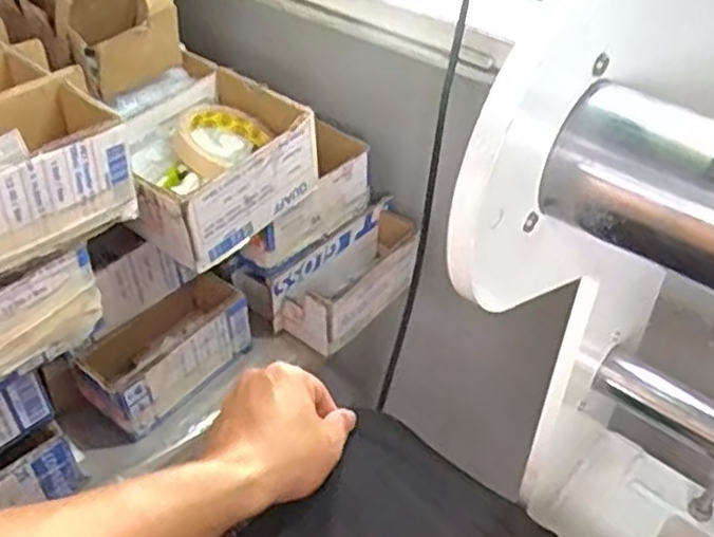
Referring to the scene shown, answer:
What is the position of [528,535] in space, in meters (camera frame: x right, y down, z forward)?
(0.113, 0.176, 0.481)

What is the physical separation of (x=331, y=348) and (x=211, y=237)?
0.671 feet

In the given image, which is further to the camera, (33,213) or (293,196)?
(293,196)

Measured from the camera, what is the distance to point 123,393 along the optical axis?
63.7 cm

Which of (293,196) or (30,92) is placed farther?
(293,196)

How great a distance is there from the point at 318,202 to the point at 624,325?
327mm

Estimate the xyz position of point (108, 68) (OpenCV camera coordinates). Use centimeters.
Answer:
(-22.2, -17.9, 65.2)

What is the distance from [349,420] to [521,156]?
1.152ft

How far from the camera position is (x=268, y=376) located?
0.477 m

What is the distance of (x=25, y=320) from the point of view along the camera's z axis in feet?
1.644

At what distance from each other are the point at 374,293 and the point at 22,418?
36.1 centimetres

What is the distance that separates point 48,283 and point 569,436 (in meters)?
0.461

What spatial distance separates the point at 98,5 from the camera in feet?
2.187

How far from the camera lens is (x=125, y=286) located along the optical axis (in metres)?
0.666

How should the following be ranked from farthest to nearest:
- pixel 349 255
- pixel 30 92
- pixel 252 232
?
1. pixel 349 255
2. pixel 252 232
3. pixel 30 92

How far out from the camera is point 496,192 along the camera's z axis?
22.2 cm

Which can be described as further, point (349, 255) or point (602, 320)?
point (349, 255)

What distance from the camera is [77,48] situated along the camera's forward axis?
2.095 ft

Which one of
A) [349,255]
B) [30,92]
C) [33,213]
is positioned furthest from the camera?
[349,255]

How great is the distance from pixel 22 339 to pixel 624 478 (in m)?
0.510

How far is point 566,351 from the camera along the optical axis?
0.433 metres

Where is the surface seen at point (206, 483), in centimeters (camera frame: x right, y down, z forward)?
(-8.3, 11.9, 40.2)

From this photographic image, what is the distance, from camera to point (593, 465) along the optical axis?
0.652 m
